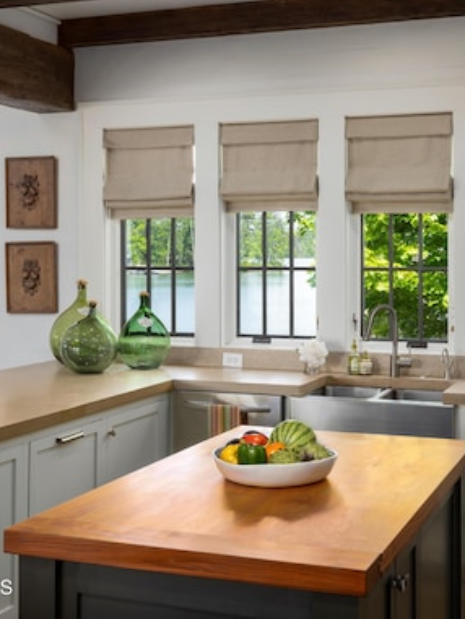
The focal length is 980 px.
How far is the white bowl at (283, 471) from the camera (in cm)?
258.8
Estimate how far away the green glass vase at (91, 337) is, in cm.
488.3
